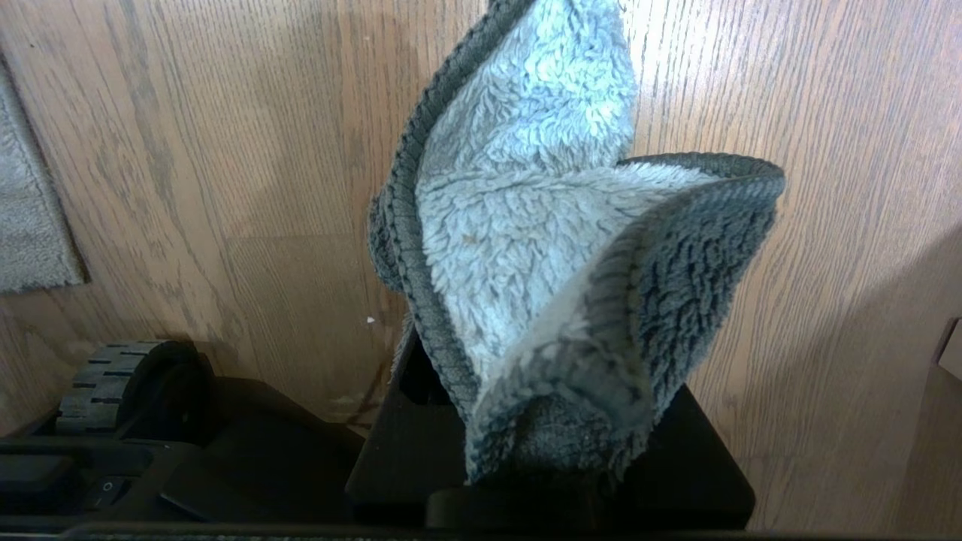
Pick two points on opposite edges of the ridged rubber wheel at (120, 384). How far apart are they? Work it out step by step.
Physical size ≈ 6.0 cm
Edges: (94, 352), (136, 403)
Size in the image = √((136 − 94)² + (403 − 352)²) = 66 px
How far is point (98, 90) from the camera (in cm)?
41.4
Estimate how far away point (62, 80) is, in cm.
41.2
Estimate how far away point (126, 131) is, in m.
0.43
